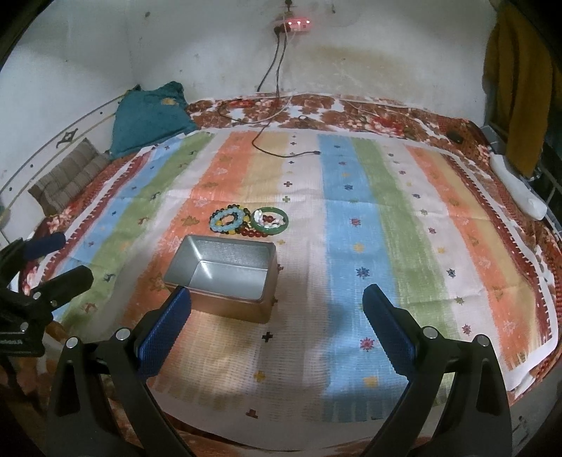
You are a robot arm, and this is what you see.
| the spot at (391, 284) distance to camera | 30.7 cm |
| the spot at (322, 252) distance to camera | 35.8 cm |
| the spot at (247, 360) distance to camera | 23.2 cm |
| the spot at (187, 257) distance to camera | 30.7 cm |
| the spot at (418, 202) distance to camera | 44.7 cm |
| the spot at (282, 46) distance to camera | 75.3 cm |
